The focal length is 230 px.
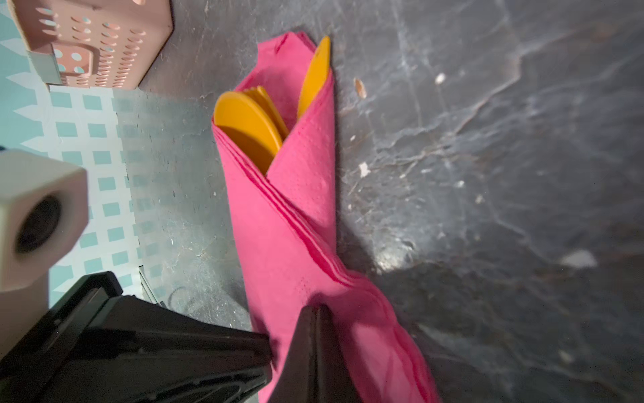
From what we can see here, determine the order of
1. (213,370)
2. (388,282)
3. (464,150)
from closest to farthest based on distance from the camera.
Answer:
1. (464,150)
2. (388,282)
3. (213,370)

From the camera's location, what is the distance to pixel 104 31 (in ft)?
0.550

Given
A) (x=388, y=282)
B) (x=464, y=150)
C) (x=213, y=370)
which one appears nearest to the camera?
(x=464, y=150)

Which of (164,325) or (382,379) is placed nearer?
(382,379)

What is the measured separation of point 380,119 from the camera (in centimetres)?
7.1

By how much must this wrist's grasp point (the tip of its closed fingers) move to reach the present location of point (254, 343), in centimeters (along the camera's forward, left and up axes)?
(2.0, 3.1, -2.1)

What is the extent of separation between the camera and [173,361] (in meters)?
0.095

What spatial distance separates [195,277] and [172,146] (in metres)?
0.130

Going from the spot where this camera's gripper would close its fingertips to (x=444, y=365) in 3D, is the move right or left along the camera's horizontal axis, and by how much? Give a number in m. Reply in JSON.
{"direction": "right", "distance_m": 0.039}

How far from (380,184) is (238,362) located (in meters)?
0.098

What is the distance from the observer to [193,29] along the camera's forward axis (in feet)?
0.516

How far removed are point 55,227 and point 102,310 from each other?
2.04 inches

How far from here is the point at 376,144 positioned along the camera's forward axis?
0.240 feet

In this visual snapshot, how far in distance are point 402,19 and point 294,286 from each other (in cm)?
9.3

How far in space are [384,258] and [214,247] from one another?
15.8 centimetres

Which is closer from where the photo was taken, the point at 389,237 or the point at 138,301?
the point at 389,237

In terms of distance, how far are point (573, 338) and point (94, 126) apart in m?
0.783

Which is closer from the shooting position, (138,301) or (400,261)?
(400,261)

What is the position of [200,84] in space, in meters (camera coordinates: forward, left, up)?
(0.162, 0.083, 0.073)

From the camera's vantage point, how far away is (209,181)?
0.176 metres

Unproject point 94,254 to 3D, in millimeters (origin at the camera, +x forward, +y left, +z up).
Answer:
(547, 539, -141)

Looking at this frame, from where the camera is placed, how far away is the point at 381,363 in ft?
0.245

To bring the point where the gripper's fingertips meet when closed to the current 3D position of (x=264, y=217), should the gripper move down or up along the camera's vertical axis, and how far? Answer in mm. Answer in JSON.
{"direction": "up", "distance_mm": 41}

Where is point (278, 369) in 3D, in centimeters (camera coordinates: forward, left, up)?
(11.4, 1.9, -8.4)

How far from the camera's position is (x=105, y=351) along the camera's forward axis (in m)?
0.103

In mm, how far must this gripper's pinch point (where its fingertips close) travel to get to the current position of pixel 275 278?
23

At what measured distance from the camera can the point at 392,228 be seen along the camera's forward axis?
73mm
